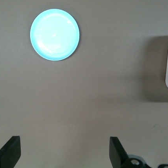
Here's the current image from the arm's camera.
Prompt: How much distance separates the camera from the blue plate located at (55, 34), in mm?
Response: 575 millimeters

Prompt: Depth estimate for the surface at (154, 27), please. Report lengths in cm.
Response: 58.2 centimeters

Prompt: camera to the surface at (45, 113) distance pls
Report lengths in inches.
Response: 24.8 inches

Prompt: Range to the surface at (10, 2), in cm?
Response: 55.7 centimeters

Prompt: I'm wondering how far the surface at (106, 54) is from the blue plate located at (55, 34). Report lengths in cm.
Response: 21.3 centimeters

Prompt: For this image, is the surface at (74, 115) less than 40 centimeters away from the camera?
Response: nope

